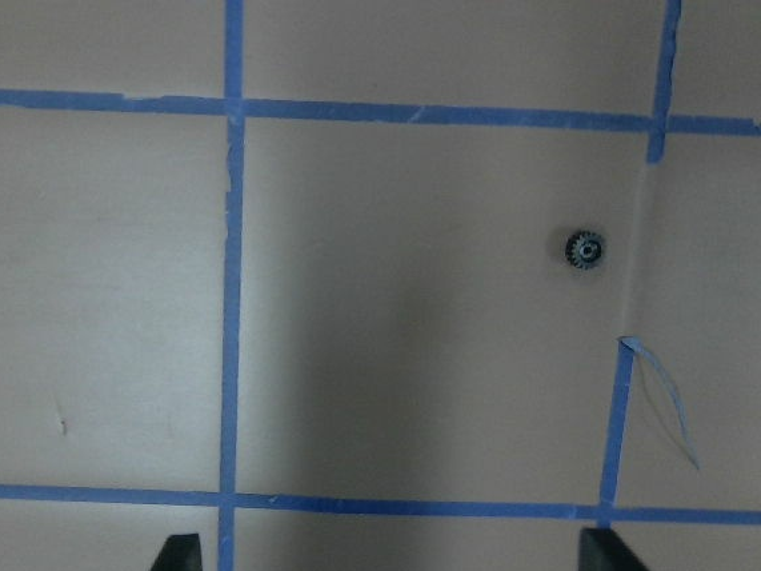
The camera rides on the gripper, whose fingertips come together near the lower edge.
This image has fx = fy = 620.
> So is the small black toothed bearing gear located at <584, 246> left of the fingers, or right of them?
Right
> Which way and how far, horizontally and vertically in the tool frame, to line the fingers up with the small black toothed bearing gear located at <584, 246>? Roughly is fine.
0.12 metres right, 0.08 metres up
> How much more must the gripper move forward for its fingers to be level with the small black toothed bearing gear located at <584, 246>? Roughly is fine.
0.20 metres
